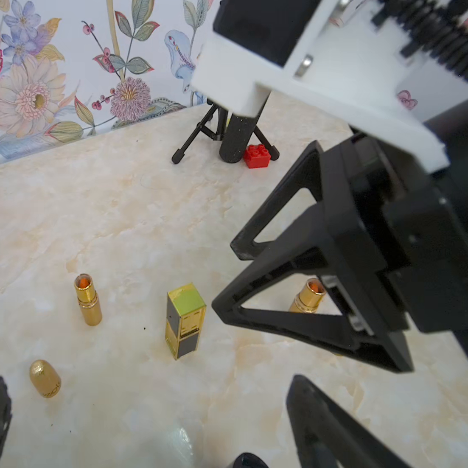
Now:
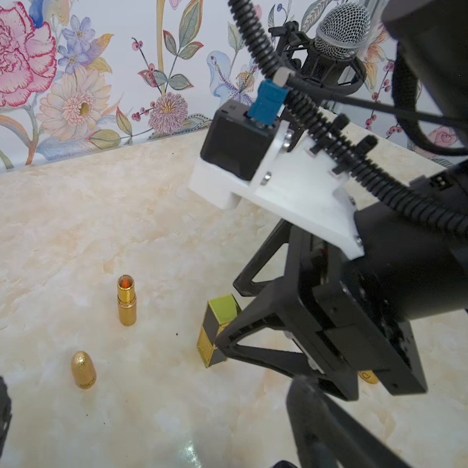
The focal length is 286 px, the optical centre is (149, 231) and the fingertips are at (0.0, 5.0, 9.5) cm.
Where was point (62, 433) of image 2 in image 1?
[26, 448]
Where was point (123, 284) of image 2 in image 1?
[80, 283]
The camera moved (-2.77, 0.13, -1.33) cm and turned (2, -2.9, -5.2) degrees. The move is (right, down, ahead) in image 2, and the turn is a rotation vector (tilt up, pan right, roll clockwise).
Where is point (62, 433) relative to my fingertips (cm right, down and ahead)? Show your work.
In image 1: (26, 448)
Lens distortion: small
With the camera's turn undone = (26, 448) rotated by (-2, 2.9, 5.2) degrees = (20, 447)
Disparity in x = 20 - 62 = -42 px
Pixels from centre = 20 - 149 = -129 px
Depth = (focal length * move right - pixels from centre * move ahead) / disparity = (286 * (-2.77) - (-129) * (-1.33)) / (-42) = (-792.22 - 171.57) / (-42) = -963.79 / (-42) = 22.9 cm
Right of the camera ≈ -7.0 cm
Down from the camera ≈ 15.1 cm
Offset = (right, down, depth) - fingertips = (-7.0, 15.1, 22.9) - (0.0, 5.0, 9.5) = (-7.0, 10.1, 13.4) cm
Would the fingertips close on that exact spot? no
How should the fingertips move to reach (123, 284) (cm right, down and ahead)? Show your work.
In image 1: (80, 283)
Lens distortion: small
With the camera's turn undone = (80, 283) rotated by (-2, 2.9, 5.2) degrees = (90, 287)
Disparity in x = 90 - 123 = -33 px
Pixels from centre = 90 - 149 = -59 px
Depth = (focal length * move right - pixels from centre * move ahead) / disparity = (286 * (-2.77) - (-59) * (-1.33)) / (-33) = (-792.22 - 78.47) / (-33) = -870.69 / (-33) = 26.4 cm
Right of the camera ≈ -2.4 cm
Down from the camera ≈ 4.6 cm
Offset = (right, down, depth) - fingertips = (-2.4, 4.6, 26.4) - (0.0, 5.0, 9.5) = (-2.4, -0.4, 16.9) cm
Would the fingertips close on that exact spot? no
